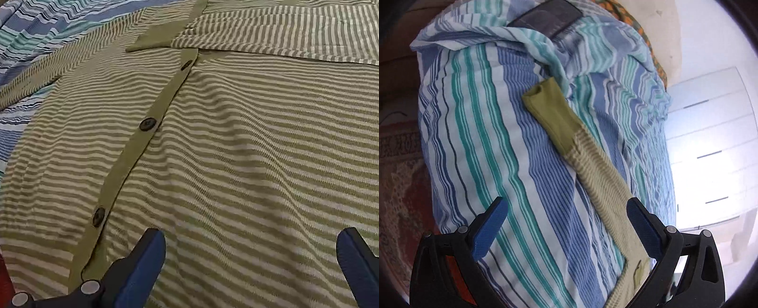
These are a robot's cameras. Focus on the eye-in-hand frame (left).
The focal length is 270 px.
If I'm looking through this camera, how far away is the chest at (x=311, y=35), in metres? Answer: Looks like 0.25 metres.
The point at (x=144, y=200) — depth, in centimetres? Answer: The camera is 18 centimetres from the point at (x=144, y=200).
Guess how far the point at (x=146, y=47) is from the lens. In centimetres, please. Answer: Around 35 centimetres.
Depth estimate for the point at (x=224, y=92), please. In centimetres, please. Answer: It's roughly 21 centimetres from the lens.
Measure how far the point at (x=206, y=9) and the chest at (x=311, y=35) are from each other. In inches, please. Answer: 8 inches or so.
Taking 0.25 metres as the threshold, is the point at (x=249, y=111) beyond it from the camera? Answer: no
